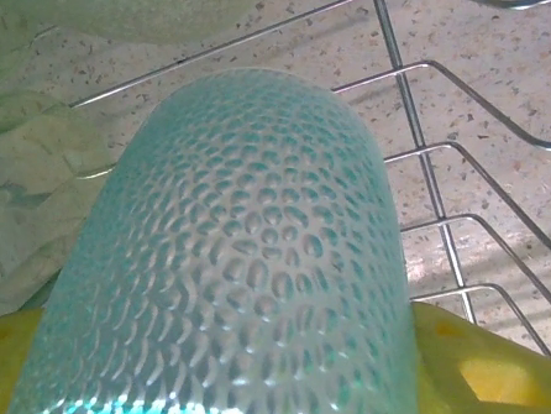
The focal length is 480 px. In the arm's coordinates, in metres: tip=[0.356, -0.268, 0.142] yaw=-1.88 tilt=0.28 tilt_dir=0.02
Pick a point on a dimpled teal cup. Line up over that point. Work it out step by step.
Dimpled teal cup: pixel (230, 262)
Where the gripper would land: (240, 179)
Gap right in the picture ~ 0.005 m, after correcting for the viewing angle (in raw pixels, the point is left of the landing spot)
Gap up in the picture ~ 0.026 m, after correcting for the viewing angle (in raw pixels, the point is below the landing spot)
Picture right, in the arm's axes = (cos(yaw), sin(yaw)) = (cos(-1.88), sin(-1.88)) = (-0.304, -0.953)
Picture up, in the arm's axes = (-sin(yaw), cos(yaw)) = (0.953, -0.304)
Move = gap right * picture right + gap up * picture up = 0.005 * (-0.304, -0.953) + 0.026 * (0.953, -0.304) = (0.023, -0.013) m
Goal = tip + move = (0.356, -0.268) + (0.023, -0.013) = (0.379, -0.281) m
Length of the move = sqrt(0.023**2 + (-0.013)**2) = 0.026 m
Lined up to begin with (within 0.02 m)? 0.026 >= 0.02, so no
